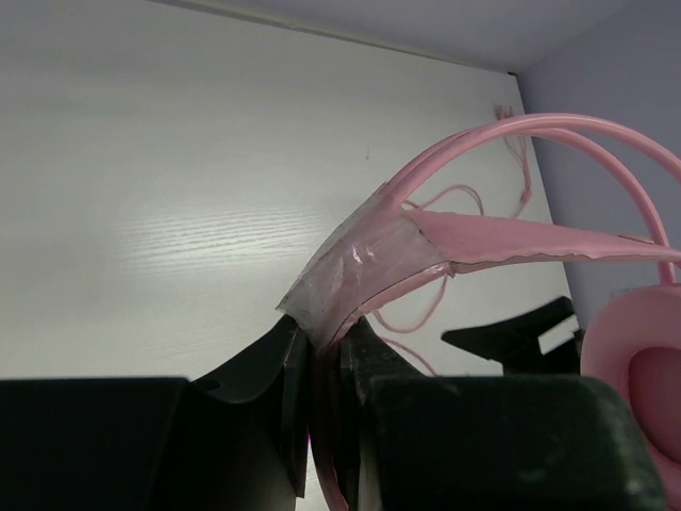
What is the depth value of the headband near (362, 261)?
0.120 meters
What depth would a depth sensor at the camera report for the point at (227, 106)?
0.514 meters
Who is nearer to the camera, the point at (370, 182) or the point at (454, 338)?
the point at (454, 338)
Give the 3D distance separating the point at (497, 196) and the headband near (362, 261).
0.727 meters
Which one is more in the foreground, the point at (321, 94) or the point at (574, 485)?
the point at (574, 485)
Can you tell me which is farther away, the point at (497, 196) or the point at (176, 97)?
the point at (497, 196)
